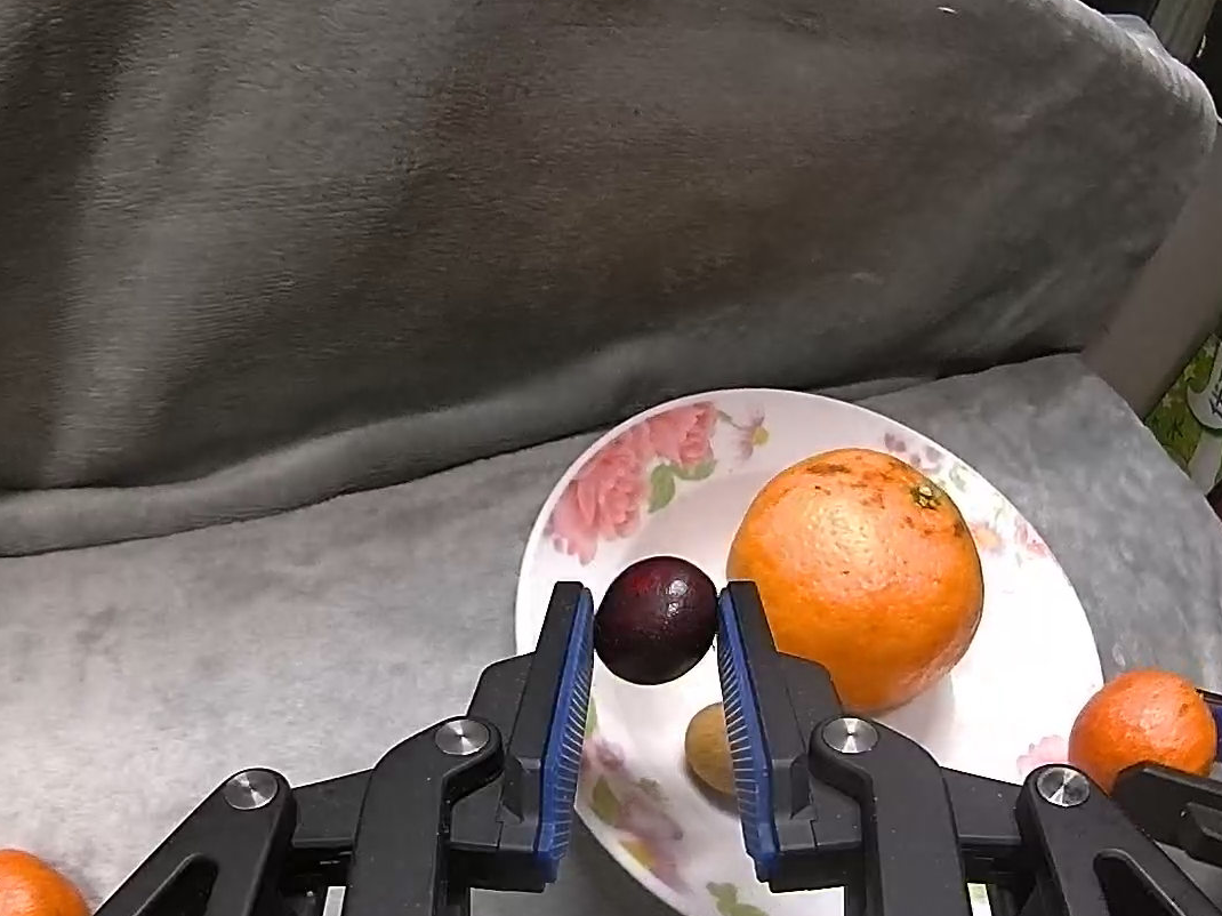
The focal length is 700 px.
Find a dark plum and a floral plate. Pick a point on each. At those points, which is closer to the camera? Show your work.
Dark plum: at (657, 619), depth ≈ 11.2 cm
Floral plate: at (1047, 696), depth ≈ 18.0 cm
Depths: 11.2 < 18.0
Closer to the camera: dark plum
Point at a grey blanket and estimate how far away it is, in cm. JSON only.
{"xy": [214, 623], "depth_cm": 15.9}
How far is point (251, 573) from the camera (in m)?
0.173
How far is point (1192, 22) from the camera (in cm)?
119.1
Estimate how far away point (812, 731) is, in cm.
7.9
